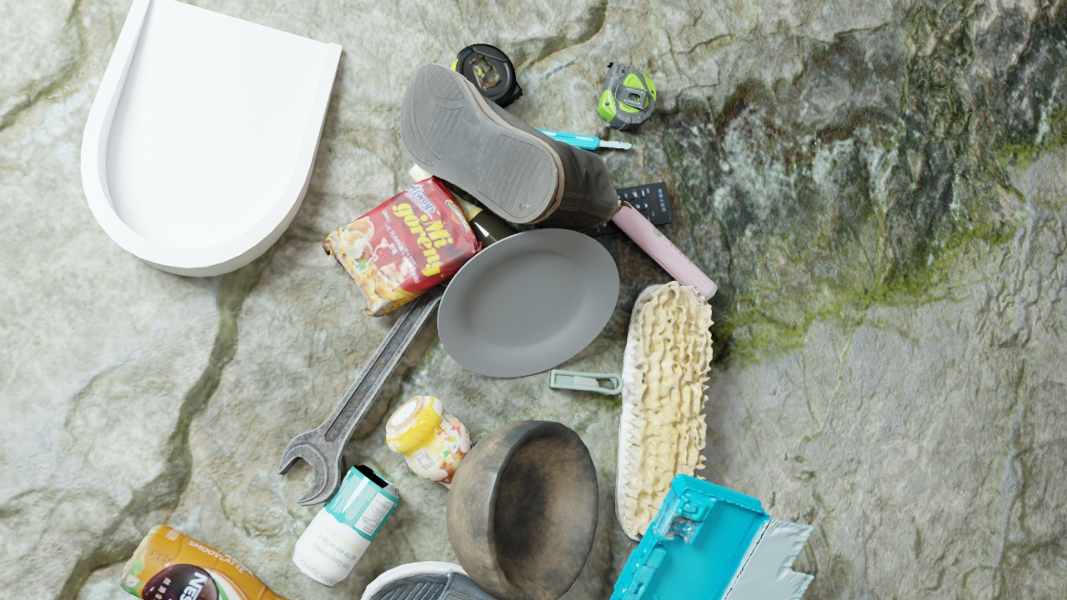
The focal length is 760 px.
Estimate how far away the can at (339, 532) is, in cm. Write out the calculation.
Edge pixels: (380, 477), (309, 577)
Actual size parallel to the image plane ≈ 11.1 cm
Size in the image = √((380 - 309)² + (577 - 477)²) = 123 px
Depth = focal length · actual size / size in the image = 760 · 11.1 / 123 = 68.6 cm
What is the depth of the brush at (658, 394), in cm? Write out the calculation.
Edge pixels: (658, 285), (638, 540)
Actual size parallel to the image plane ≈ 26.0 cm
Size in the image = √((658 - 638)² + (540 - 285)²) = 256 px
Depth = focal length · actual size / size in the image = 760 · 26.0 / 256 = 77.2 cm
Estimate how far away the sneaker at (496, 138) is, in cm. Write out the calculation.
Edge pixels: (404, 96), (611, 218)
Actual size parallel to the image plane ≈ 22.7 cm
Size in the image = √((611 - 404)² + (218 - 96)²) = 240 px
Depth = focal length · actual size / size in the image = 760 · 22.7 / 240 = 71.9 cm
